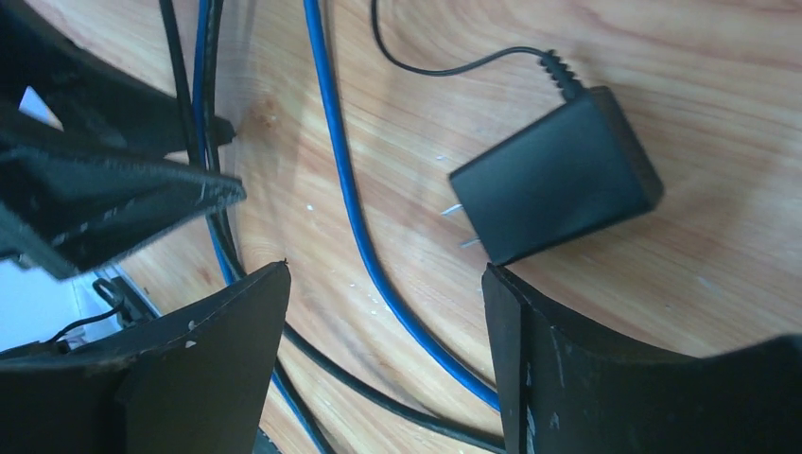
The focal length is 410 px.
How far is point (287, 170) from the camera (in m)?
0.22
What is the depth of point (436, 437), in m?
0.21
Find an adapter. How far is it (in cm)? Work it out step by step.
Location: (564, 180)
Edge pixels: (471, 222), (634, 133)
Size in the image = sqrt((634 - 471)^2 + (222 - 133)^2) = 186 px
Actual size ≈ 5.3 cm
Distance = focal length * actual size / size in the image = 410 * 5.3 / 186 = 11.7 cm
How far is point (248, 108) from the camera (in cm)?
22.8
